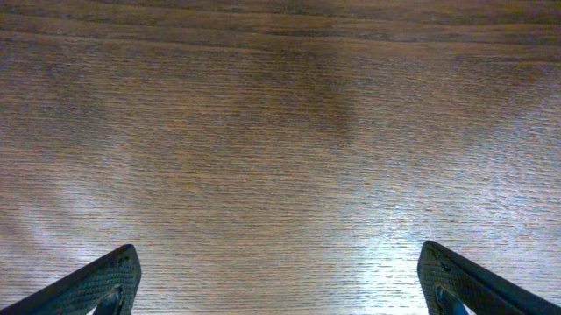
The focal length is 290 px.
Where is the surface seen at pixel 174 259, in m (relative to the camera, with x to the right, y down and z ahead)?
(-0.054, 0.052, 0.144)

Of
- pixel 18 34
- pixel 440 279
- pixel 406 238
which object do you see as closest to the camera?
pixel 440 279

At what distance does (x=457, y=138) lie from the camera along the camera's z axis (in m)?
0.121

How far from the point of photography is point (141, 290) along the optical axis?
0.152 metres

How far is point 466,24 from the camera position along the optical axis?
0.348 ft

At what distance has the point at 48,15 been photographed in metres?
0.107

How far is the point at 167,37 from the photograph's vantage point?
0.357ft

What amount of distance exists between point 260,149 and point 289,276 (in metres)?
0.071

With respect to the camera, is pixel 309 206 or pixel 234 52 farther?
pixel 309 206

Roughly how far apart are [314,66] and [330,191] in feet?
0.182

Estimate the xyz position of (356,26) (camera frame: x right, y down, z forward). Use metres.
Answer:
(0.028, -0.050, 0.107)

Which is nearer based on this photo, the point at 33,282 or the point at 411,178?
the point at 411,178

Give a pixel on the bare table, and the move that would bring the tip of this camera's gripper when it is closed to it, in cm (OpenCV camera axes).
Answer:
(280, 131), offset (0.1, -4.5, 2.6)

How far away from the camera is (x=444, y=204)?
13.2 centimetres

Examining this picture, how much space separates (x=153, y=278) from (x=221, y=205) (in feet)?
0.193

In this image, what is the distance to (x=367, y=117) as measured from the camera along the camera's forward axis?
11.9 cm

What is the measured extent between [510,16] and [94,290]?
16.3 cm

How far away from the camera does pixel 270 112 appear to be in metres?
0.118
